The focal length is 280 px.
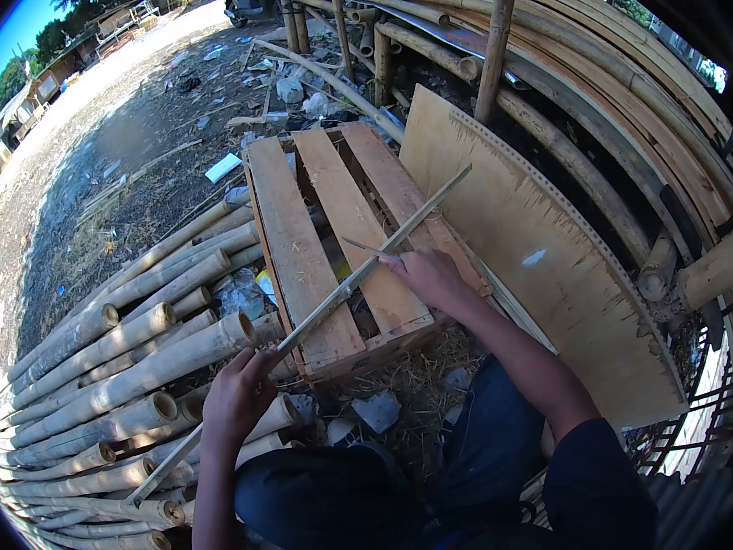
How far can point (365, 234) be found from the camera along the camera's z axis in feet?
1.68

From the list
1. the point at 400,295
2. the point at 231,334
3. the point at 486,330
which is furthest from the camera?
the point at 231,334

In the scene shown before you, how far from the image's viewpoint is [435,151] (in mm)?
825

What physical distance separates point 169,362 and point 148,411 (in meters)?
0.15

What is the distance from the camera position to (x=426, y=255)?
0.42 meters

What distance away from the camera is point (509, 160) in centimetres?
60.7

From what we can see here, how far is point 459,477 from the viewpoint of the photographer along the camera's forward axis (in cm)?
39.6

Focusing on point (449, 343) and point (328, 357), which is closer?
point (328, 357)

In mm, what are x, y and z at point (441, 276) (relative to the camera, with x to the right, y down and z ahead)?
(109, 2, 402)

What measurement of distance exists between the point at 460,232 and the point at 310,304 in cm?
63.4

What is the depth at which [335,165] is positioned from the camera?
60.8cm

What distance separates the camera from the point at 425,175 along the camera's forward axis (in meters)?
0.92

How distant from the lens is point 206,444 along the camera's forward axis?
0.26 metres

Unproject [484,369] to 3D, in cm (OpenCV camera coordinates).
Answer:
(20.0, 16.0, 42.6)

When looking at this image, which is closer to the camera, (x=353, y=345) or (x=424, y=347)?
(x=353, y=345)

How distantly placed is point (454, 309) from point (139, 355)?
1.00m

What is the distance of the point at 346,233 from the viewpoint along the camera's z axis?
0.51 meters

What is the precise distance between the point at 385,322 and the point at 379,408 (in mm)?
359

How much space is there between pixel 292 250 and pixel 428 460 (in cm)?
67.1

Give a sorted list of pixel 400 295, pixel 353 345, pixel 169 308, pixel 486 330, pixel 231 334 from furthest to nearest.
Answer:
1. pixel 169 308
2. pixel 231 334
3. pixel 400 295
4. pixel 353 345
5. pixel 486 330

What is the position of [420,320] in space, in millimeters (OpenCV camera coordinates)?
(85, 73, 439)

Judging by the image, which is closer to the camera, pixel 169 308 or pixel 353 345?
pixel 353 345

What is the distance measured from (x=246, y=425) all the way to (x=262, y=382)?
78mm
